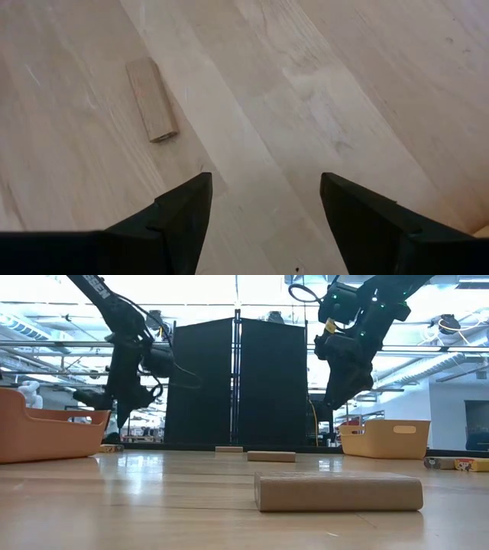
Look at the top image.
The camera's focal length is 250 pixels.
Operator: check: width of the tan block @ (151, 99) < 0.06 meters? Write 1 for yes and 0 for no.
Robot: 1
Operator: how long is the thing, the tan block @ (151, 99)
Tell me briefly.
Robot: 0.080 meters.
Operator: Estimate how far from the lens the tan block @ (151, 99) is. Tell me briefly.
Robot: It's roughly 0.220 meters from the lens.
